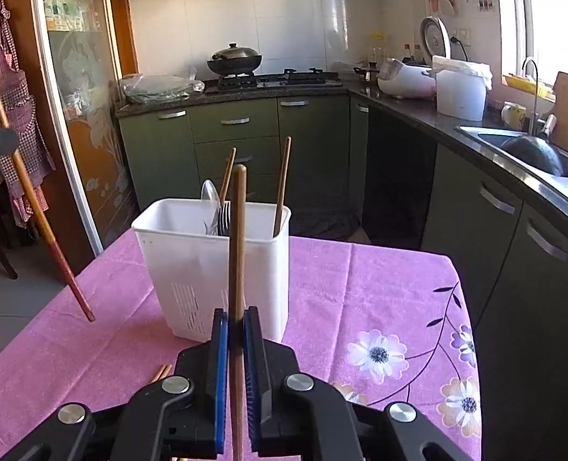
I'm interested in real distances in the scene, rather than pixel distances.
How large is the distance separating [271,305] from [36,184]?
1.29 meters

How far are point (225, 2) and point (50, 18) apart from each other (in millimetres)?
1218

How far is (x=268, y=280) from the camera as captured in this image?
0.923ft

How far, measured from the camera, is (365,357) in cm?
33.9

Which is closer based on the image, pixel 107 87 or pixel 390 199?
pixel 390 199

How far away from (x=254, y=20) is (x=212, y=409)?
229.3 cm

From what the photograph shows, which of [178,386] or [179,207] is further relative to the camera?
[179,207]

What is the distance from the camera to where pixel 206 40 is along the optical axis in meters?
1.88

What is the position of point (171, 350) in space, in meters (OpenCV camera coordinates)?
(-0.127, 0.140, 0.349)

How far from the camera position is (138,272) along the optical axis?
0.47 metres

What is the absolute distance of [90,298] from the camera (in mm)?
422

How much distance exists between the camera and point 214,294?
12.00 inches

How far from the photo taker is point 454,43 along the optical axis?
1.35m

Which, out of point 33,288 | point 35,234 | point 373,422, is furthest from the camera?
point 35,234

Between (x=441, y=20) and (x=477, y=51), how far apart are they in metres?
0.34

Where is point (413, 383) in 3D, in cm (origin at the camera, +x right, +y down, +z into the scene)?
(14.3, 15.8, 30.5)

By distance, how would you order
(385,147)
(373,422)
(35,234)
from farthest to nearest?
(35,234), (385,147), (373,422)

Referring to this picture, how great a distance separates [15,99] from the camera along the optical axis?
0.89 metres

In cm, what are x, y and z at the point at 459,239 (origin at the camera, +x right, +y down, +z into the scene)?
(50.8, 2.0, 85.9)

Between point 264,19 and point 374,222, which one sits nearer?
point 374,222

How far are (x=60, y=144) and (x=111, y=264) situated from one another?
35.26 inches

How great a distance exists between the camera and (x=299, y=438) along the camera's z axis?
0.214 ft

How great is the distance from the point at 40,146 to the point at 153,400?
56.01 inches
